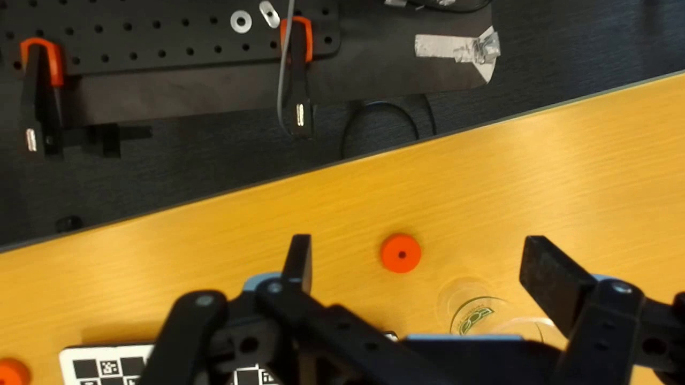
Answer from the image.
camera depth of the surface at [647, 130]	36.4 centimeters
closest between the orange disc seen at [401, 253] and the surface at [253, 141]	The orange disc seen at [401, 253]
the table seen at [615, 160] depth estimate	36.6 centimeters
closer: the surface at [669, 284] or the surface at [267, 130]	The surface at [669, 284]
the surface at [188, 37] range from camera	36.6 centimeters
